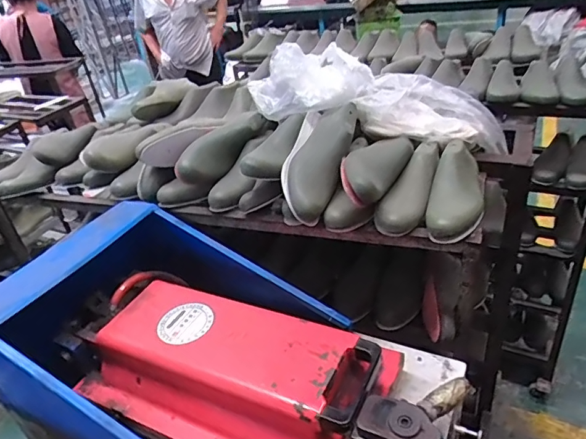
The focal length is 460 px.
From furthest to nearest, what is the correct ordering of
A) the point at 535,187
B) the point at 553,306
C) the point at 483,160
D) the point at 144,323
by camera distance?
the point at 553,306 → the point at 535,187 → the point at 483,160 → the point at 144,323

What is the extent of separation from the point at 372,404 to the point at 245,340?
21.8 centimetres

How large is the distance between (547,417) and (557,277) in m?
0.496

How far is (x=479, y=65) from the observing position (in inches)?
57.25

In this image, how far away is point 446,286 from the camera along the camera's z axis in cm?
107.1

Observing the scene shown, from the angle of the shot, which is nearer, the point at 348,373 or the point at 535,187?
the point at 348,373

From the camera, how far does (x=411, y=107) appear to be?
962mm

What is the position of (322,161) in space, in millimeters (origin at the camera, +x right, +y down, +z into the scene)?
(56, -109, 869)

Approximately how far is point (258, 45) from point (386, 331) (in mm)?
1519

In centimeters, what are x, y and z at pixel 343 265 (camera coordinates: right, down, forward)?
(12.2, 11.0, 110.7)

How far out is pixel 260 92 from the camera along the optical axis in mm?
1044

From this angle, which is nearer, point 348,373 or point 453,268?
point 348,373

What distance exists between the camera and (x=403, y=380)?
31.49 inches

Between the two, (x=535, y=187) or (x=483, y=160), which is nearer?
(x=483, y=160)

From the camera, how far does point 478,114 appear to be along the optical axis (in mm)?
1022

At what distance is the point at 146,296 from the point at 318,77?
564 mm

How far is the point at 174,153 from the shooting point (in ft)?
3.567

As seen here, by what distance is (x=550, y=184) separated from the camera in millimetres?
1317

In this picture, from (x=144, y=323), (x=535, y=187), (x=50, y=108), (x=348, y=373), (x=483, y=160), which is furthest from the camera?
(x=50, y=108)

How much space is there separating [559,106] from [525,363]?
973 millimetres

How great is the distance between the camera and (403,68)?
4.834ft

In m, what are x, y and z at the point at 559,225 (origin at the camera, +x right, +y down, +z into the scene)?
(0.894, 0.020, 1.552)

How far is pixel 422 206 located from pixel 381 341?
0.265 meters
